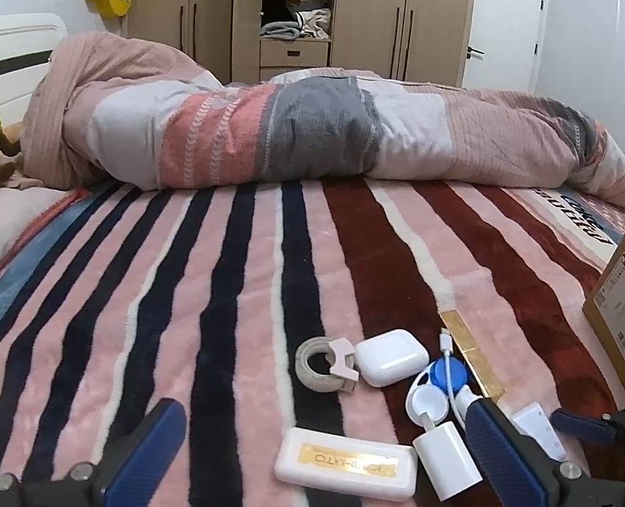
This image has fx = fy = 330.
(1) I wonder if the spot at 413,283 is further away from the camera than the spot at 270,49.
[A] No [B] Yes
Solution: [A] No
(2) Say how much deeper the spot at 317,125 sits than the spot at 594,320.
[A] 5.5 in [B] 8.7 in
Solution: [B] 8.7 in
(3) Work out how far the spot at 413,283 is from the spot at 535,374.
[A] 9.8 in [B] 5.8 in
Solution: [B] 5.8 in
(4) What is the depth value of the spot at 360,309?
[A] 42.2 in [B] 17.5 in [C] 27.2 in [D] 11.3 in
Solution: [D] 11.3 in
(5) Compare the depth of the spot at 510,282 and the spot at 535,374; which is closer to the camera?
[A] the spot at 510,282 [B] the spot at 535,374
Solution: [B] the spot at 535,374
